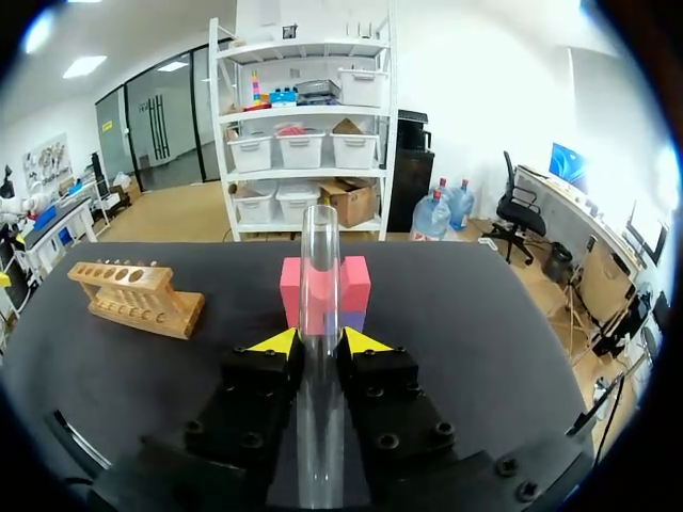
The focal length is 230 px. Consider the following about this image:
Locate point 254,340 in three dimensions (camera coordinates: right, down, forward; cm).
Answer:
(-8.1, 10.4, 22.8)

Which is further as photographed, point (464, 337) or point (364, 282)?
point (464, 337)

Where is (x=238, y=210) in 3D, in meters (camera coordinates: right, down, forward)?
(-0.685, -0.286, 1.635)

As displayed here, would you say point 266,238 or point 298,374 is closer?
point 298,374

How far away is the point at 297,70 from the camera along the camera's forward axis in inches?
54.46

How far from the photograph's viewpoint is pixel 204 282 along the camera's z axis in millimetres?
301

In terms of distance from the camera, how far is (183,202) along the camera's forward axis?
2570 mm

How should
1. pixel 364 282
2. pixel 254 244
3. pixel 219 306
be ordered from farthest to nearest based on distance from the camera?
1. pixel 254 244
2. pixel 219 306
3. pixel 364 282

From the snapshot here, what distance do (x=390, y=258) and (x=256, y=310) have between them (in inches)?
8.53

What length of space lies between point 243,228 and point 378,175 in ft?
3.481

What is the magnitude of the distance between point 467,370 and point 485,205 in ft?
8.151

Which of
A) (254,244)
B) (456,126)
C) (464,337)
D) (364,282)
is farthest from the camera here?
(456,126)

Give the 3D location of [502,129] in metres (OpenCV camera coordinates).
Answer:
(1.773, -1.200, 1.532)

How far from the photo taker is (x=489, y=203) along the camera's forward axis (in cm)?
199.3

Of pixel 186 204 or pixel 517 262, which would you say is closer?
pixel 517 262

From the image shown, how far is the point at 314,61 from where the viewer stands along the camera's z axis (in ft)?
4.365

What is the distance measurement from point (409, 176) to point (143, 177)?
4.303m

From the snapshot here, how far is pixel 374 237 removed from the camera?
1.784 m

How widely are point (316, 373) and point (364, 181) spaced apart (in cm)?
162.6

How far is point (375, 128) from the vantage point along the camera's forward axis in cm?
163.1

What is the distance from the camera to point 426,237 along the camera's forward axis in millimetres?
1503

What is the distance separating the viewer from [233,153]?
4.244ft

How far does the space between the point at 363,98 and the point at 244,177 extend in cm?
92.1
